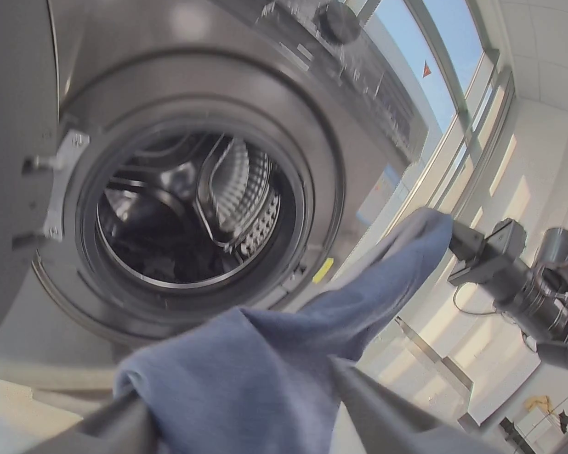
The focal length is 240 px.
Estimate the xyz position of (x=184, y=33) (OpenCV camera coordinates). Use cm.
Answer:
(-9.1, -19.4, 18.4)

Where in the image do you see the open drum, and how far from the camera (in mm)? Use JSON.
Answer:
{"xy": [189, 217], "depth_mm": 554}

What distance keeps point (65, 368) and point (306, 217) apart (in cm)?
50.5

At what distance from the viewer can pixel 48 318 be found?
226 millimetres

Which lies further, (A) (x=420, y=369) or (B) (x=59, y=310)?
(A) (x=420, y=369)

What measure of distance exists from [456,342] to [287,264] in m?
2.438

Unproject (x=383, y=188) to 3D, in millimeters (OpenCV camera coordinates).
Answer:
(184, -71, 429)

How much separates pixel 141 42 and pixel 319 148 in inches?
9.90

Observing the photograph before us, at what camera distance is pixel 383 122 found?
347mm

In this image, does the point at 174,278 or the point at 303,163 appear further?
the point at 174,278

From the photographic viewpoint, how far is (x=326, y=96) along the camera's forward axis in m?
0.287

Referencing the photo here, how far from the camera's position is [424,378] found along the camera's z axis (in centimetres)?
192.4

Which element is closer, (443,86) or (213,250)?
(213,250)

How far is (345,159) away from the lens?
352 millimetres

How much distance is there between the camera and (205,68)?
214 mm

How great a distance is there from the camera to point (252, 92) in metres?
0.251

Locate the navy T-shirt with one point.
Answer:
(254, 419)

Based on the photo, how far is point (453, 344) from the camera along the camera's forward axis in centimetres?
187.9

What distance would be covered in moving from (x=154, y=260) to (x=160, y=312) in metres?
0.117
